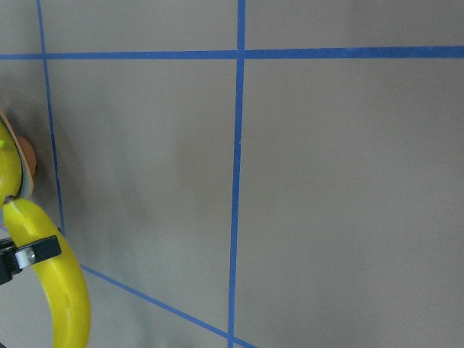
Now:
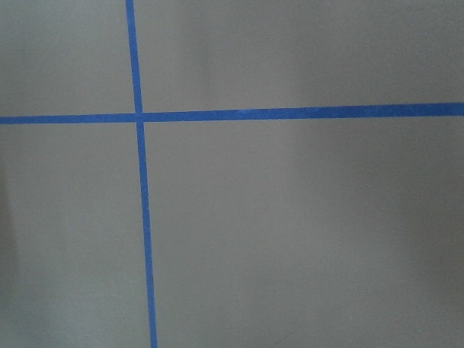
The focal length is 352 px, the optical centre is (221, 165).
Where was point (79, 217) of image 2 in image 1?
[173, 147]
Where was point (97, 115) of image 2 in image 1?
[198, 51]
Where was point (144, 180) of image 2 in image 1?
[239, 115]
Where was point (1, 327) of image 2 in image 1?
[94, 241]
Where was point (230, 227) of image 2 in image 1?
[321, 162]
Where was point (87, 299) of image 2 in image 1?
[174, 222]
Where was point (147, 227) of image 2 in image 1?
[238, 159]
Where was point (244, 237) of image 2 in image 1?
[334, 172]
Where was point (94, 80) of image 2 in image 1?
[199, 17]
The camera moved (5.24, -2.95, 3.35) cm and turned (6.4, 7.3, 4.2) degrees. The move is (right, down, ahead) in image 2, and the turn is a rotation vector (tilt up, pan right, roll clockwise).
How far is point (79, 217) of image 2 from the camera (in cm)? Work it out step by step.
Same point in image 1: (173, 147)
Lens distortion: small
With the camera's turn undone = (173, 147) rotated by (-6.4, -7.3, -4.2) degrees = (126, 192)
Shift in x = 126 − 79 = 47 px
Pixels from centre = 126 − 221 = -95 px
Depth = (focal length × move right − pixels from centre × move ahead) ÷ shift = (352 × 5.24 − (-95) × 3.35) ÷ 47 = (1844.48 − (-318.25)) ÷ 47 = 2162.73 ÷ 47 = 46.0 cm
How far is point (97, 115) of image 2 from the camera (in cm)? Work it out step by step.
Same point in image 1: (198, 51)
Lens distortion: small
With the camera's turn undone = (198, 51) rotated by (-6.4, -7.3, -4.2) degrees = (147, 95)
Shift in x = 147 − 97 = 50 px
Pixels from centre = 147 − 221 = -74 px
Depth = (focal length × move right − pixels from centre × move ahead) ÷ shift = (352 × 5.24 − (-74) × 3.35) ÷ 50 = (1844.48 − (-247.9)) ÷ 50 = 2092.38 ÷ 50 = 41.8 cm
